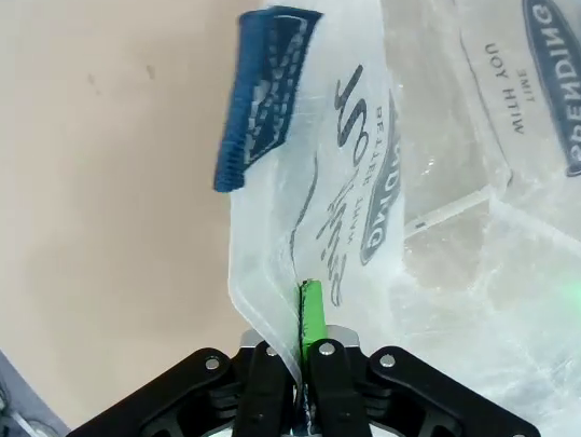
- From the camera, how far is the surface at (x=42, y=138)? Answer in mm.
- 312 mm
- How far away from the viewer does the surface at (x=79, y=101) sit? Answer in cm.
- 30.8 cm
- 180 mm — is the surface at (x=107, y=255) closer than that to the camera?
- no
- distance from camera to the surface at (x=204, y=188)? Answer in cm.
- 34.9 cm
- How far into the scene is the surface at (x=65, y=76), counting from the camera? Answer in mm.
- 298 mm
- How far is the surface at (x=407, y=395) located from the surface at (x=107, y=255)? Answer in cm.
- 34.2 cm
